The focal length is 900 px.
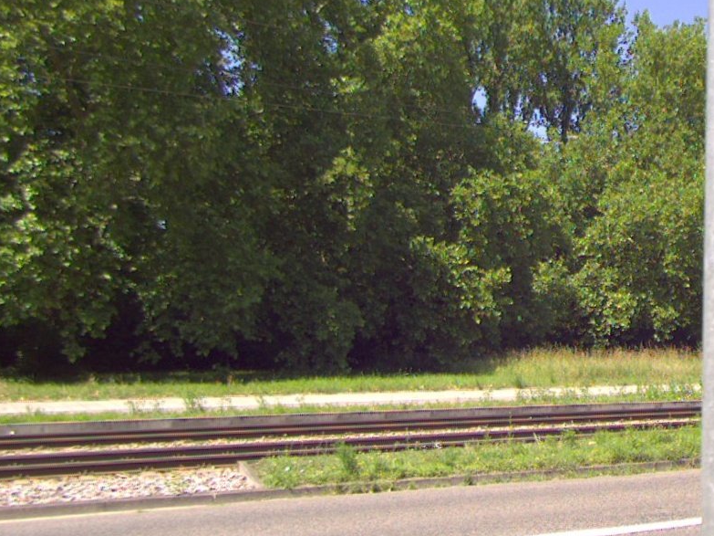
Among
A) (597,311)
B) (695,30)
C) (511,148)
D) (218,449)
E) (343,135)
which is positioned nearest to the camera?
(695,30)

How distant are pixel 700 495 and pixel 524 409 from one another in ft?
27.2

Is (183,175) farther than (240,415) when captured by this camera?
Yes

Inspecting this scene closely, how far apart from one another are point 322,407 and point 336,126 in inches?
644

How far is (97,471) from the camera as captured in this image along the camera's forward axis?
10376mm

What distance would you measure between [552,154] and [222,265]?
31235 millimetres

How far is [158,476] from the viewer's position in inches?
394

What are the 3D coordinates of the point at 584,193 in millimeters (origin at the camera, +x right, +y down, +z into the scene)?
(14471, -4657, 56013)

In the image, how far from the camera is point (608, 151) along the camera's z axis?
182ft

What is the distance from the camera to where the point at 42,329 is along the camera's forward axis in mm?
34640

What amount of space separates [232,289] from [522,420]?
14.4m

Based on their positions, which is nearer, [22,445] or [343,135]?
[22,445]

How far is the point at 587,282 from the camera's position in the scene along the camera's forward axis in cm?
5210

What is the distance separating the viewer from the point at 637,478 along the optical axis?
964 cm

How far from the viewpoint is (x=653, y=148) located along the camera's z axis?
53.8 m

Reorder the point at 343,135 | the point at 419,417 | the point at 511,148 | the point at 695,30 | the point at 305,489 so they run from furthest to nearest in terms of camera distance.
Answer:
1. the point at 511,148
2. the point at 343,135
3. the point at 419,417
4. the point at 305,489
5. the point at 695,30

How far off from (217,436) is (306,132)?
19263mm

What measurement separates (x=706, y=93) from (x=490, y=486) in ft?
25.3

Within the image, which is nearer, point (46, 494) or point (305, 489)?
point (46, 494)

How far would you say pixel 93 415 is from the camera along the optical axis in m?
16.2

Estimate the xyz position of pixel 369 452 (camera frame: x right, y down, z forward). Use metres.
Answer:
(0.16, 2.04, 10.48)

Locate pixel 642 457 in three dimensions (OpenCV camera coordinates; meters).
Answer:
(3.77, 2.42, 11.37)

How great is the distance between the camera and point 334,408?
58.1 ft
